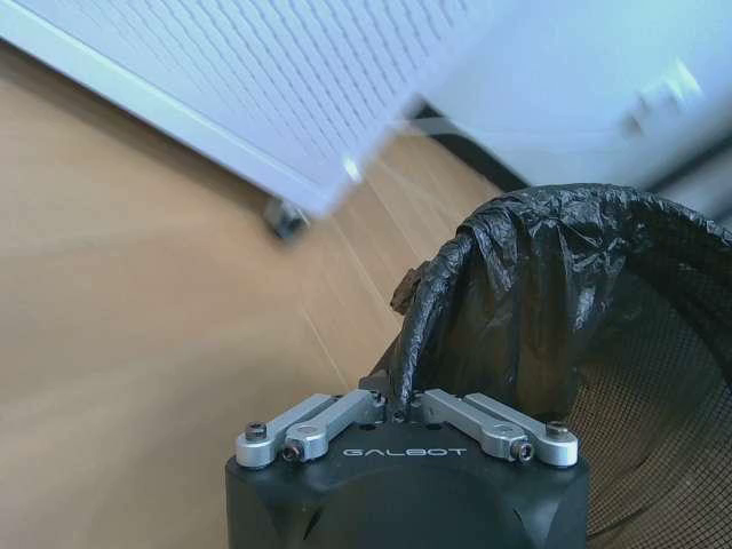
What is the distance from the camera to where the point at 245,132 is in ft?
1.646

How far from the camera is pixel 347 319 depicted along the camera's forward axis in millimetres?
585

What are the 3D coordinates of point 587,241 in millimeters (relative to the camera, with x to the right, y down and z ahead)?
(112, -20, 230)

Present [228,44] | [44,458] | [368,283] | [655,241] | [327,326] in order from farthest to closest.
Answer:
[368,283] > [327,326] > [228,44] > [44,458] > [655,241]

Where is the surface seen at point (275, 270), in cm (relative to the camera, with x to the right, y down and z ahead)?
(-11.5, -1.2, 55.2)

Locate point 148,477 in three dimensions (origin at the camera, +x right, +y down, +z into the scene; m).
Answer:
(-0.178, 0.158, 0.358)

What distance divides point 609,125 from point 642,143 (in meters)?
0.120

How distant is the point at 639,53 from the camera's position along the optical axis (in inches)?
36.21

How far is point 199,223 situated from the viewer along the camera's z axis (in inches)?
20.47

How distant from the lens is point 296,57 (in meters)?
0.441

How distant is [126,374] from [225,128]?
278mm

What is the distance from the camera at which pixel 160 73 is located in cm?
44.9

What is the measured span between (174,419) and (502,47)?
3.034 ft

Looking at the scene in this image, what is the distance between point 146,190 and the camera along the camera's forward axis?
498 mm

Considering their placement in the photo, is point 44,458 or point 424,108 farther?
point 424,108

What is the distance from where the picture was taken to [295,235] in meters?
0.597

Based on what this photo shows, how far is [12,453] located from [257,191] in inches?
15.47

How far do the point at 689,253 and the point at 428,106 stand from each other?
888 mm

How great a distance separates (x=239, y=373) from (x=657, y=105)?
1078 mm

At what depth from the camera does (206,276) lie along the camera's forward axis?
1.605 ft

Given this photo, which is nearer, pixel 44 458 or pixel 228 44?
pixel 44 458

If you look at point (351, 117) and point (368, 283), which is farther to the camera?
point (368, 283)

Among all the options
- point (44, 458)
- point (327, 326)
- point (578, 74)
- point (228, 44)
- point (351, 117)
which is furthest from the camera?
point (578, 74)
